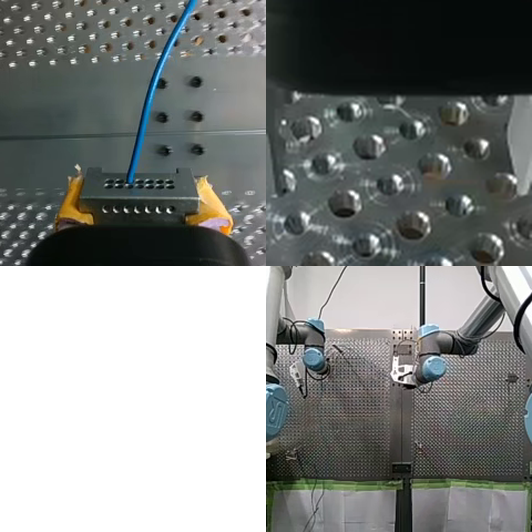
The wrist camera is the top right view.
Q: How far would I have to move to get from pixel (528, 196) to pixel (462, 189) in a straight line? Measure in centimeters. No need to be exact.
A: Roughly 2 centimeters.
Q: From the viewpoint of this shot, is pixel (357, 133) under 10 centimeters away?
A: Nope.
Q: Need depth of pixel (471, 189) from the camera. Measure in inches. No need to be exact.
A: Roughly 8 inches.
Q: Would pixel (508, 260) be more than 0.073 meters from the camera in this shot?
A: Yep.
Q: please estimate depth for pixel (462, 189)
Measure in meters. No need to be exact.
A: Roughly 0.19 meters.
